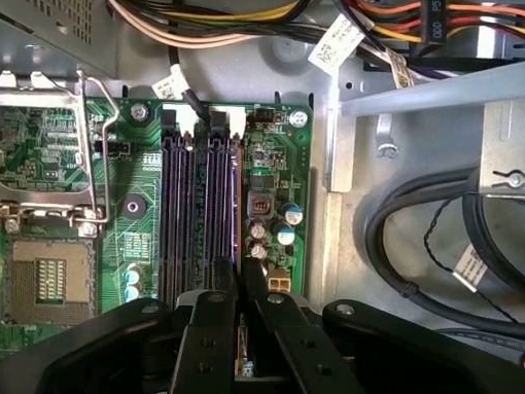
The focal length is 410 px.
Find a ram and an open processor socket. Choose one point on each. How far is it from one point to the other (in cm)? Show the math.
Ram: pixel (236, 201), depth ~ 17.4 cm
Open processor socket: pixel (44, 272), depth ~ 18.8 cm
Difference across the image ~ 9.5 cm
Depth difference = 18.8 - 17.4 = 1.4 cm
Distance = sqrt(difference across the image**2 + depth difference**2) = sqrt(9.5**2 + 1.4**2) = 9.6 cm
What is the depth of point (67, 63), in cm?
14.3
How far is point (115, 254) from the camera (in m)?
0.19
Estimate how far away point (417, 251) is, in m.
0.20
